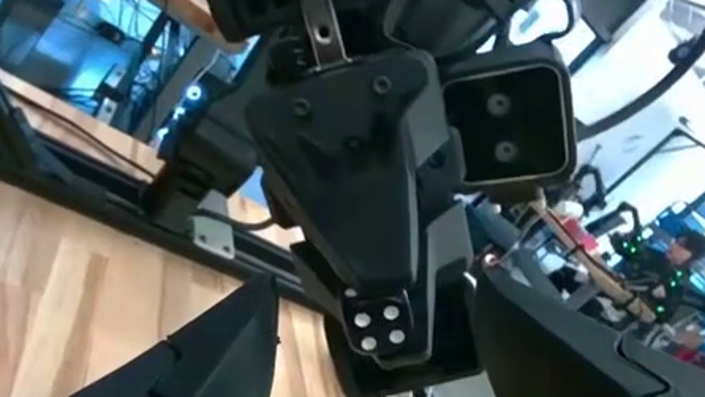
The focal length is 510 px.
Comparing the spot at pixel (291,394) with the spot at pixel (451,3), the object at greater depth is the spot at pixel (291,394).
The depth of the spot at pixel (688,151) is 388.8 centimetres.
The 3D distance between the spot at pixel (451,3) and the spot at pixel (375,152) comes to 12.3 centimetres.
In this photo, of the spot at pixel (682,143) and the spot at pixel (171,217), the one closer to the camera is the spot at pixel (171,217).
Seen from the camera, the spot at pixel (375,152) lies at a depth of 13.9 centimetres.
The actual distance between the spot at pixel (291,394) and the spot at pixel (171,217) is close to 21.6 centimetres.
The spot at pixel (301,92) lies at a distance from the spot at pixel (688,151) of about 452.0 centimetres.
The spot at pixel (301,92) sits 15.1 centimetres from the camera.
